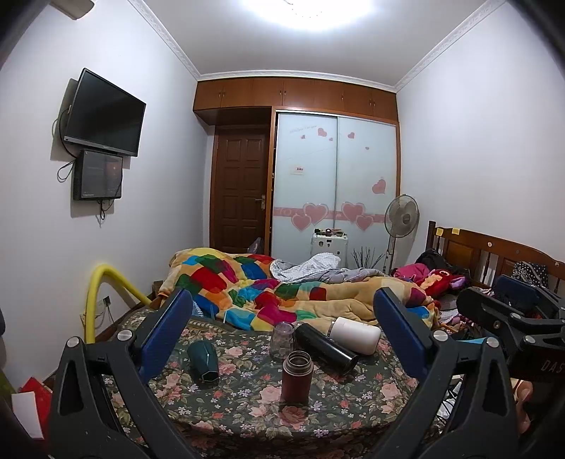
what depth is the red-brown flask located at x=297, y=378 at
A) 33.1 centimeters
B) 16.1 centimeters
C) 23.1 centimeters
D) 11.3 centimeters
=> A
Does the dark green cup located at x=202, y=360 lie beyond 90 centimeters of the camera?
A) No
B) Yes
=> A
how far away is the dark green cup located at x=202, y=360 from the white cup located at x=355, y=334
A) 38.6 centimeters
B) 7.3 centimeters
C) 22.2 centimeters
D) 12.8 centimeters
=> A
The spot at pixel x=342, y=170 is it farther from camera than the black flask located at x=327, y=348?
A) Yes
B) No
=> A
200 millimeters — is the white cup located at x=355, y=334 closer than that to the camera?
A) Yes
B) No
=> B
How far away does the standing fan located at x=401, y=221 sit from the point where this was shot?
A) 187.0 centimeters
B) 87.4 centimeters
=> A
